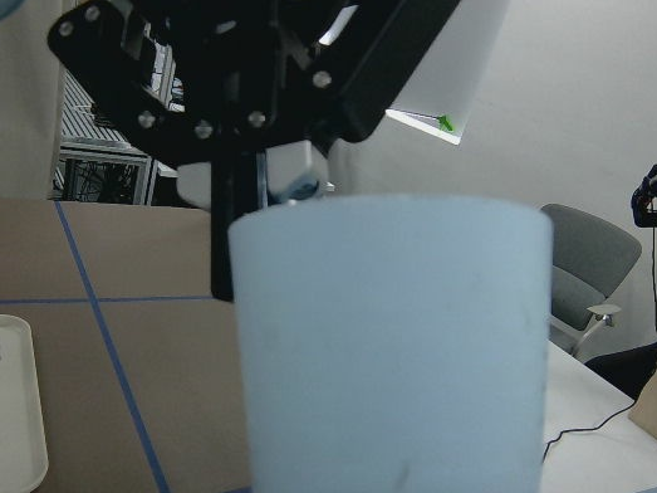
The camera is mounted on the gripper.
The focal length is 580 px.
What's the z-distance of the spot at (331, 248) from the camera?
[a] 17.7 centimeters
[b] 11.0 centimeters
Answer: b
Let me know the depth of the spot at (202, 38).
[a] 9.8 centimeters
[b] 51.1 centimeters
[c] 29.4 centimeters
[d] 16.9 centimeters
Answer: d
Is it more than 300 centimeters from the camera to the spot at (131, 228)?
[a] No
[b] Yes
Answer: a
